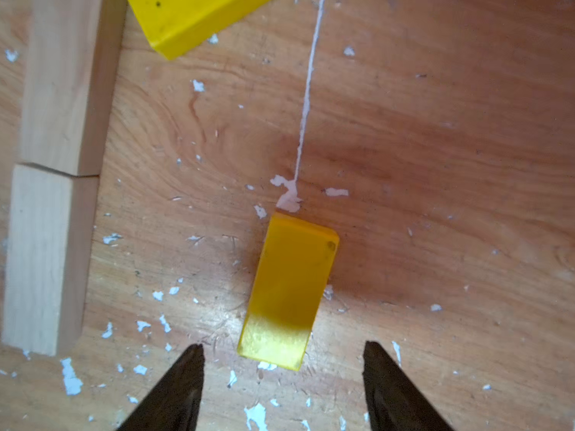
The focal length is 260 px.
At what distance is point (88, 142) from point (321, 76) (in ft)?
0.322

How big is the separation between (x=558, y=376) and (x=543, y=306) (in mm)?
36

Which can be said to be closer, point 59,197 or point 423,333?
point 59,197

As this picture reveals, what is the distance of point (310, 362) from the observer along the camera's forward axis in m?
0.128

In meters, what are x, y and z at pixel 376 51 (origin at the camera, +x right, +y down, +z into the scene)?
(0.036, -0.061, 0.103)

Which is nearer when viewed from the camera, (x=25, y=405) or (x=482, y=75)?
(x=482, y=75)

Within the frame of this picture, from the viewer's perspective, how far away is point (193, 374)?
0.087 meters

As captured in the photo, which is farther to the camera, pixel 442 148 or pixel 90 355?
pixel 90 355

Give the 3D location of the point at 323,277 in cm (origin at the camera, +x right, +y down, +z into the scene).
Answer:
(1.4, 2.3, 10.4)

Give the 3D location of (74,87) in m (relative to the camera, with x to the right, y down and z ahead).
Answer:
(-0.081, -0.046, 0.096)

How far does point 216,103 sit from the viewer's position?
0.107 meters

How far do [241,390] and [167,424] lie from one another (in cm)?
7.1

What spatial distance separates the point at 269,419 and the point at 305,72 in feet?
0.511

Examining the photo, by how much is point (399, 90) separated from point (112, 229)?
0.138m

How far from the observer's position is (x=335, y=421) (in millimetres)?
133

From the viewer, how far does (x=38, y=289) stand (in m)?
0.109

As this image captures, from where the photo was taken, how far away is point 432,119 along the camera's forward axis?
0.351ft

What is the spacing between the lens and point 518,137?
0.107 meters

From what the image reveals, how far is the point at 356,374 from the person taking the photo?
128mm

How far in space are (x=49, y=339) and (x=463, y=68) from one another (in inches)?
8.07

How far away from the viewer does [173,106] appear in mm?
108
